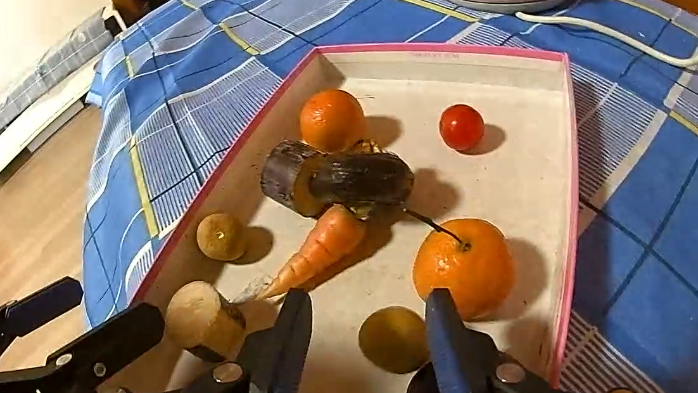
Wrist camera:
**Question:** Given a maximum jaw aperture of 6 centimeters, is the cherry tomato at 462,128 narrow enough to be grasped between the jaws? Return a boolean.
**Answer:** true

**Question:** The small yellow fruit at 219,231 is where the orange at 472,268 has to end up. Which way does it move, left or right?
**Answer:** left

**Question:** As the image shows it, is the small yellow fruit at 219,231 left or right of the cherry tomato at 462,128?
**Answer:** left

**Question:** Hey, in this wrist-cam shot, is the cherry tomato at 462,128 down or up from the orange at 472,268?
**Answer:** up

**Question:** For reaching the small yellow fruit at 219,231, does the cherry tomato at 462,128 go up or down in the picture?
**Answer:** down

**Question:** Is the orange at 472,268 closer to the camera than the cherry tomato at 462,128? Answer closer if so, farther if not.
**Answer:** closer

